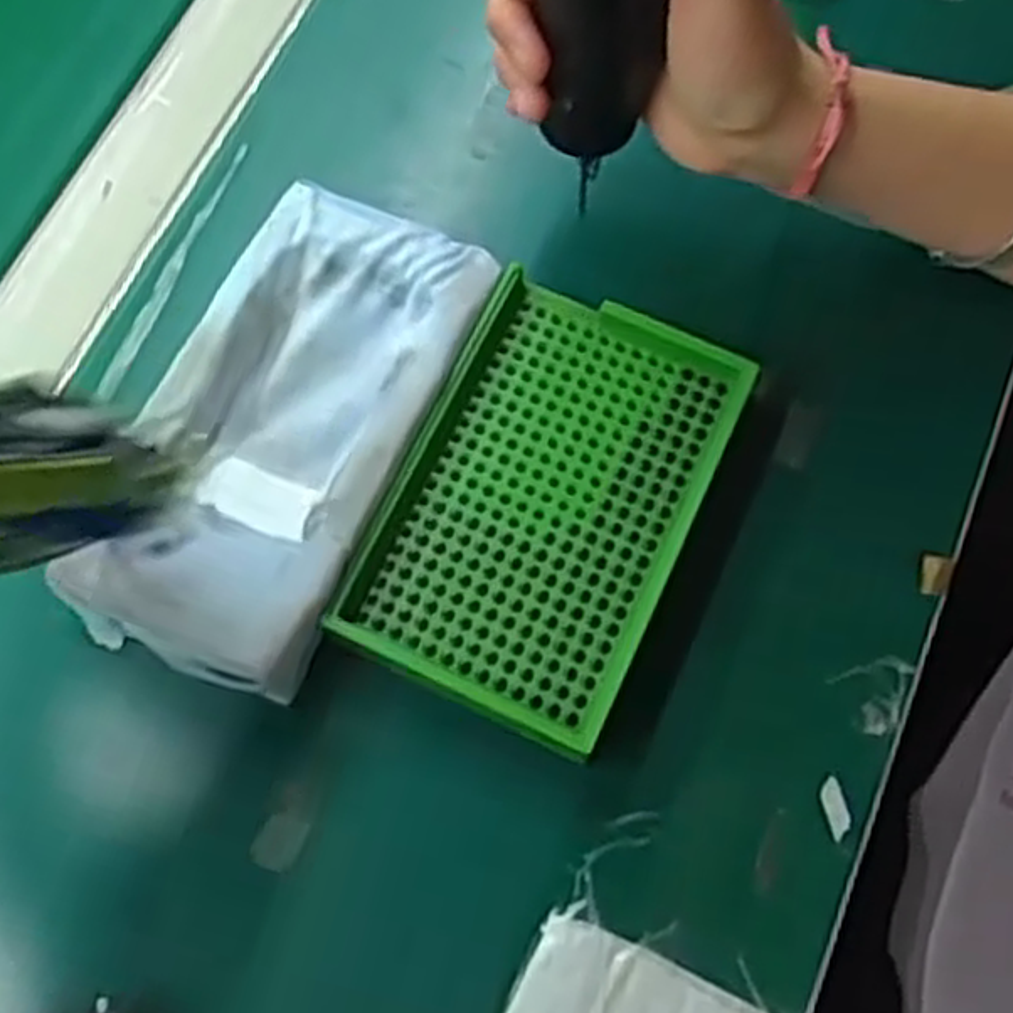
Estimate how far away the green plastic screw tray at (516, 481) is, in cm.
38.5
